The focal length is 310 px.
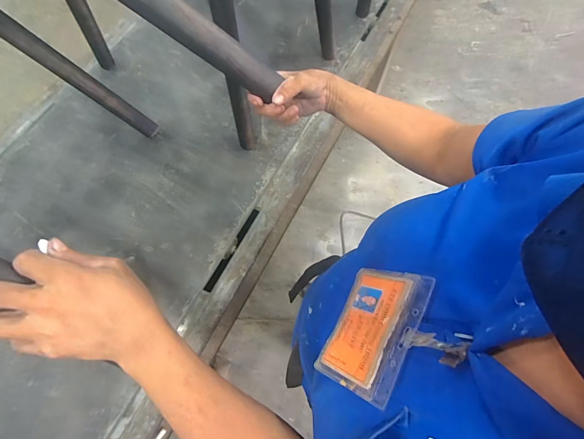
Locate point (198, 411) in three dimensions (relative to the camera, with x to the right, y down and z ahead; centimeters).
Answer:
(-7.6, 15.6, 25.5)

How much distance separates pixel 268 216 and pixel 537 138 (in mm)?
532

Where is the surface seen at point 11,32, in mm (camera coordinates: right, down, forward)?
(-494, -328, 552)

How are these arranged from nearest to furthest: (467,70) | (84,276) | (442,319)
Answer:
(442,319) < (84,276) < (467,70)

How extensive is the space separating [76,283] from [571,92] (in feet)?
8.147

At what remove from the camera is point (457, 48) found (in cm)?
190.9

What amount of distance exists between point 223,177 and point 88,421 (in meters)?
0.540

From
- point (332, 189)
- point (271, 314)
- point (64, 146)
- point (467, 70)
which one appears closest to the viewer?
point (64, 146)

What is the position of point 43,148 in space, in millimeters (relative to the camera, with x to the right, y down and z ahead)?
(-603, -172, 763)

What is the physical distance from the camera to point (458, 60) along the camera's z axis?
188.8 cm

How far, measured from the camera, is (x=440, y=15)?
198.7 cm

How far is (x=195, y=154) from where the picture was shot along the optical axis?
0.769 meters

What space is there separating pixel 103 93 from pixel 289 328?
3.446 ft

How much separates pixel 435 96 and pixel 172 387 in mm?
1960

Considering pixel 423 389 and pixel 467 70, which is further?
pixel 467 70

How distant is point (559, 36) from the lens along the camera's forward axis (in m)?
1.931

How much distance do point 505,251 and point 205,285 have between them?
55.7 centimetres

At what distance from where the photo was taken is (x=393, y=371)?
0.218 m

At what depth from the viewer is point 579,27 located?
195.0 cm

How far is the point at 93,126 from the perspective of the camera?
79.1 centimetres

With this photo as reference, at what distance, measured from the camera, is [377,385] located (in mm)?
223

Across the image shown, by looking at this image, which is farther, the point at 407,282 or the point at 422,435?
the point at 407,282
